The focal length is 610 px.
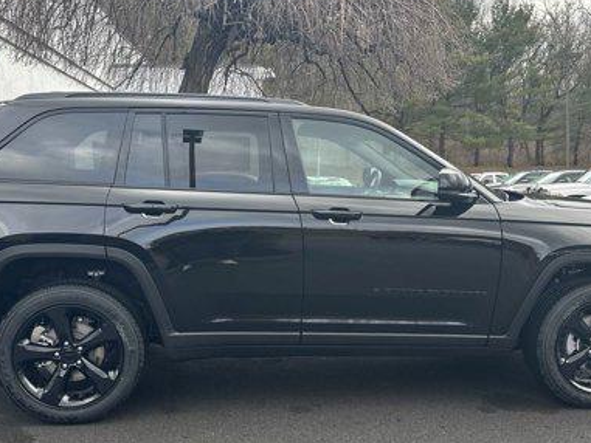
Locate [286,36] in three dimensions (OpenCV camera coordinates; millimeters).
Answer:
(-135, -2835, 9548)

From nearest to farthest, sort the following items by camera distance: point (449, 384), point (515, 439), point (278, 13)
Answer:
point (515, 439)
point (449, 384)
point (278, 13)

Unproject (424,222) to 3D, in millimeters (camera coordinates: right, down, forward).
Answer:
(787, 7, 3716)

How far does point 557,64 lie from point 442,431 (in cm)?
4568

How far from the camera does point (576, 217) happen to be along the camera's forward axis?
12.6 feet

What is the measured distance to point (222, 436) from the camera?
3.54 m

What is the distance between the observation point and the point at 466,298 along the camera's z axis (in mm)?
3770

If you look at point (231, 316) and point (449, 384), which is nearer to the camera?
point (231, 316)

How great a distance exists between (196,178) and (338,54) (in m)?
6.36

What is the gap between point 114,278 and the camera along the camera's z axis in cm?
376

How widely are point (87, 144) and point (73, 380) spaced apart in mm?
1434

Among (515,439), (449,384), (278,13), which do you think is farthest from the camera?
(278,13)

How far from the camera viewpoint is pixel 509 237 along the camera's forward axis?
3.75m

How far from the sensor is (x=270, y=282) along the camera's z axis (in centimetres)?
368

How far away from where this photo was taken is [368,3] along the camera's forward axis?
30.1 feet

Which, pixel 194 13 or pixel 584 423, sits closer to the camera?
pixel 584 423

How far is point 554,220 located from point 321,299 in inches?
61.0

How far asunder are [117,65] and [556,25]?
41.2m

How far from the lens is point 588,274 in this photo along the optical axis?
3963mm

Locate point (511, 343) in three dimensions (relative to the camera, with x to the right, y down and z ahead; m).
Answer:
(1.39, 0.78, 3.87)

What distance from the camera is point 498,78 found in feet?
135

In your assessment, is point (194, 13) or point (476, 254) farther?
point (194, 13)

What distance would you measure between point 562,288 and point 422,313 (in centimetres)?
98
